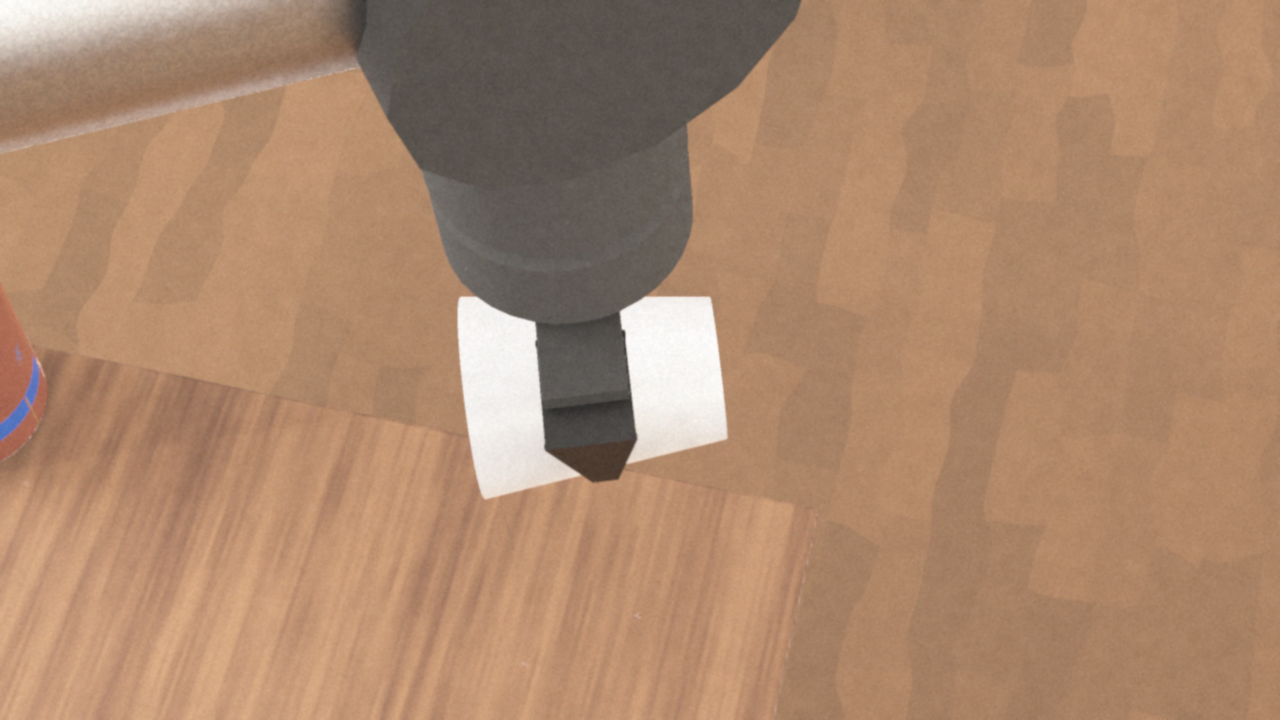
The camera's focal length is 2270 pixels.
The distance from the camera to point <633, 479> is 1.02 m.
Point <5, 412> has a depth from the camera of 0.99 m.
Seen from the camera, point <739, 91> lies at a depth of 1.92 m.
